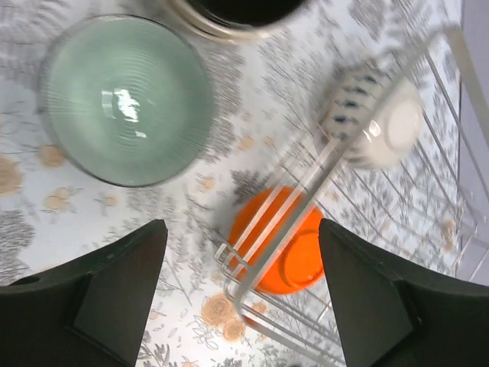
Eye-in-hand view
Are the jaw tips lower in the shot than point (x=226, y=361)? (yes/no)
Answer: No.
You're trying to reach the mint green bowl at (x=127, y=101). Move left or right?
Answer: I'd say left.
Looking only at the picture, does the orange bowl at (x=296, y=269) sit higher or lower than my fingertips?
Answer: The orange bowl at (x=296, y=269) is lower in the picture.
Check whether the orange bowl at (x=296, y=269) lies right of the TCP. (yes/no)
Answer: yes
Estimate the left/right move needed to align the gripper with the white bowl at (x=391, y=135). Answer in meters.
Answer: Close to 0.146 m to the right.
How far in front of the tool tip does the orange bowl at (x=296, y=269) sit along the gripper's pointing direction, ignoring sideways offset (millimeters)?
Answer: 39 mm from the fingertips.
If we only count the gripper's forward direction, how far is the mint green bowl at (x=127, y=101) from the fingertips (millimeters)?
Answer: 116 mm forward.
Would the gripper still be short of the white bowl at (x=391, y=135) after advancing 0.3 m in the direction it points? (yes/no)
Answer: no
